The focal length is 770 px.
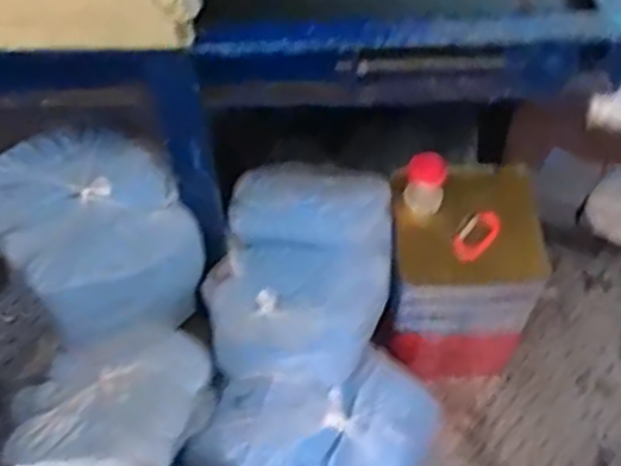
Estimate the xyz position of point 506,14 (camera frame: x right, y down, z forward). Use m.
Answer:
(0.241, -0.265, 0.960)

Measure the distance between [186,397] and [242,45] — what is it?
57.8 centimetres

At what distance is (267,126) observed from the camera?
5.169ft

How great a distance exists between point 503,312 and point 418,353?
0.599 ft

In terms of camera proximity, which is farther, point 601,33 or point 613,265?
point 613,265

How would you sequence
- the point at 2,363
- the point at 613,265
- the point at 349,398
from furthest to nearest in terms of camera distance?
the point at 613,265 > the point at 2,363 > the point at 349,398

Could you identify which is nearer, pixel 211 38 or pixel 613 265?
pixel 211 38

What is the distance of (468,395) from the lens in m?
1.40

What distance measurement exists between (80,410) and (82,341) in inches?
4.18

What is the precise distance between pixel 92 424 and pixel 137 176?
0.39 metres

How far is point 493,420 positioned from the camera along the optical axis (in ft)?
4.55

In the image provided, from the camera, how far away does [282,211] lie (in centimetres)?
119.6

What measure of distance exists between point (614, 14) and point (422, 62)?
0.24 meters

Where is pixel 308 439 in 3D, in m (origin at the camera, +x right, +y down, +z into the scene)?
(-0.002, 0.321, 1.174)

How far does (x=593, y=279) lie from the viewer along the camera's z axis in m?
1.54

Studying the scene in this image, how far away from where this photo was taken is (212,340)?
1.24 metres

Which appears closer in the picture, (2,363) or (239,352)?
(239,352)

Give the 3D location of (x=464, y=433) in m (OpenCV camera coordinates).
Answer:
(0.282, 0.367, 1.371)

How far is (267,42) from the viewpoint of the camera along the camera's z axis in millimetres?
925

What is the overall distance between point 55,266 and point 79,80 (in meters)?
0.26

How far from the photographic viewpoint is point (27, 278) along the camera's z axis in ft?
3.51

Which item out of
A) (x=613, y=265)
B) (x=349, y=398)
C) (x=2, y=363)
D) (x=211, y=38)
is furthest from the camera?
(x=613, y=265)

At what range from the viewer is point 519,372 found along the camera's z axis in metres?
1.43
